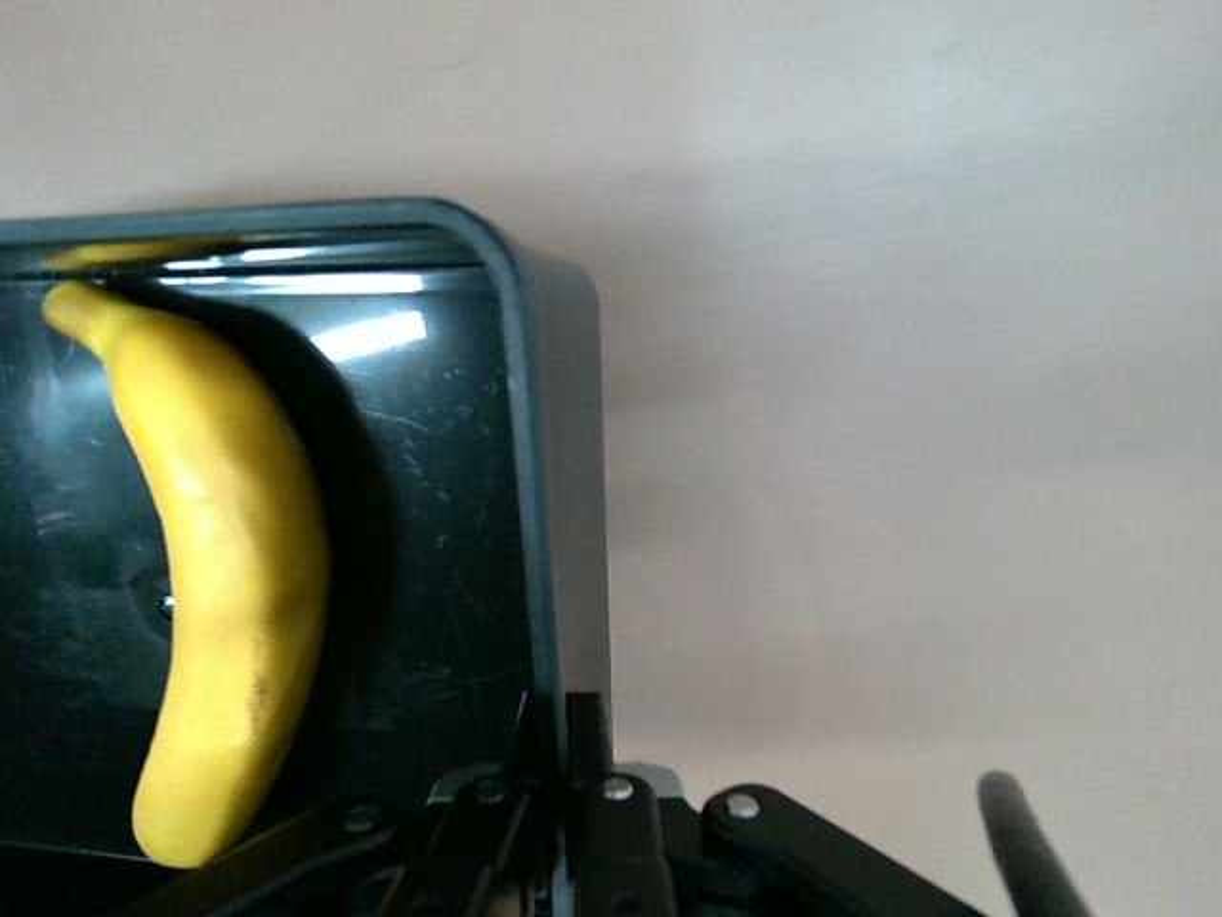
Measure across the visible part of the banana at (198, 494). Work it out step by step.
True size ≈ 13.9 cm
Opposite edges: (166, 310), (255, 816)
Size in pixels = √((255 - 166)² + (816 - 310)²) = 514 px
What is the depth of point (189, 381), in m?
0.180
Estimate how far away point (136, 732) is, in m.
0.246
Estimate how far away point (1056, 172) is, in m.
0.264
